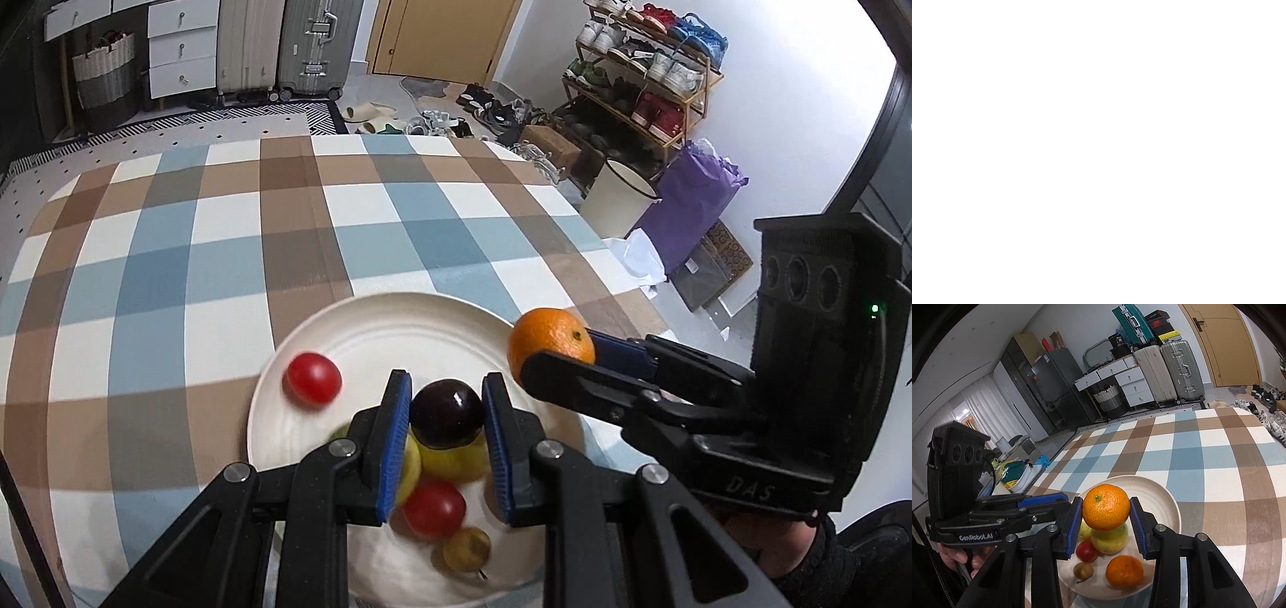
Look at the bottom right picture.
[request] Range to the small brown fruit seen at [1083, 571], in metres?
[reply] 0.145 metres.
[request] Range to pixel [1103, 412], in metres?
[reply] 2.123 metres.
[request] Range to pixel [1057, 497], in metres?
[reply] 0.142 metres.
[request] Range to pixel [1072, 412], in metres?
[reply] 2.161 metres.
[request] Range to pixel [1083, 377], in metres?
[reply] 1.643 metres.
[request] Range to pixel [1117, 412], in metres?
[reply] 1.873 metres.
